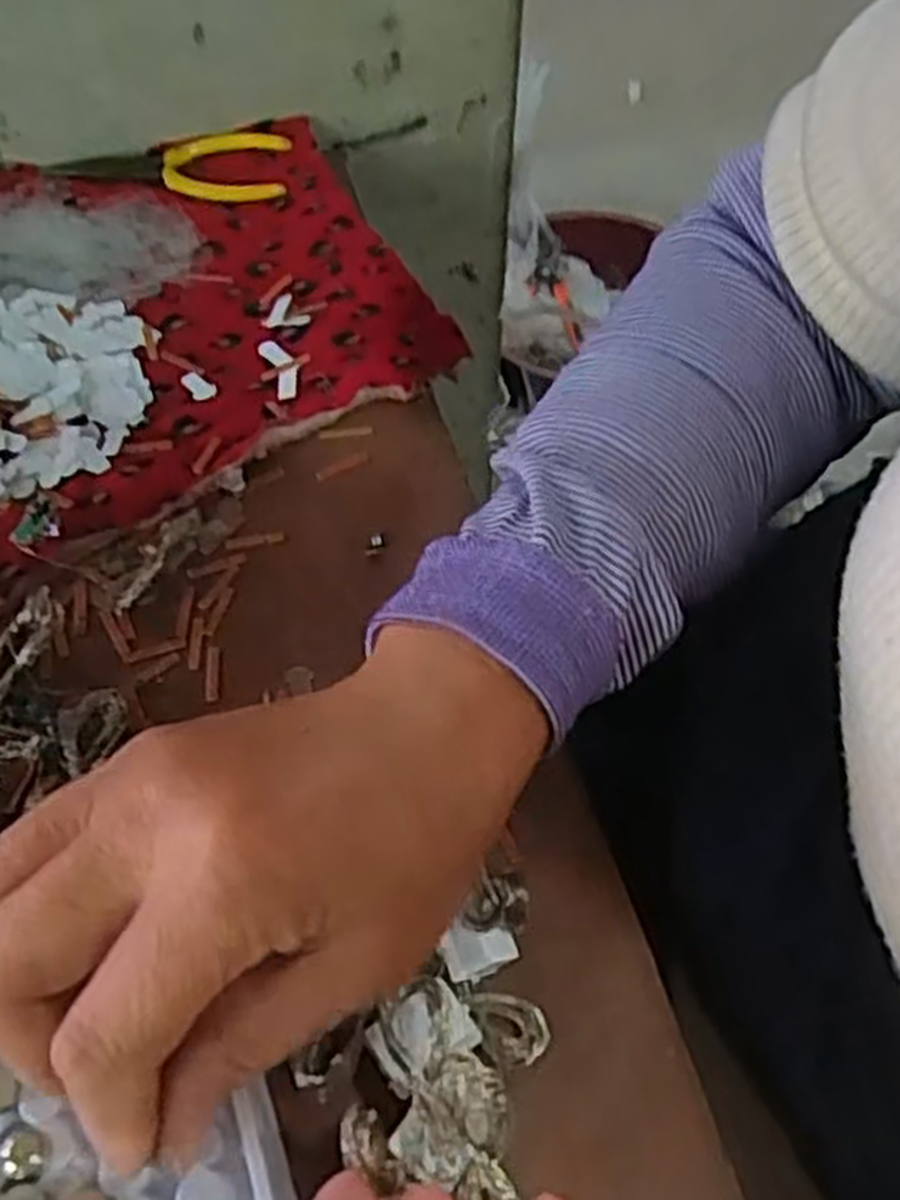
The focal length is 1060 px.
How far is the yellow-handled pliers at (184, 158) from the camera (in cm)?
52.6
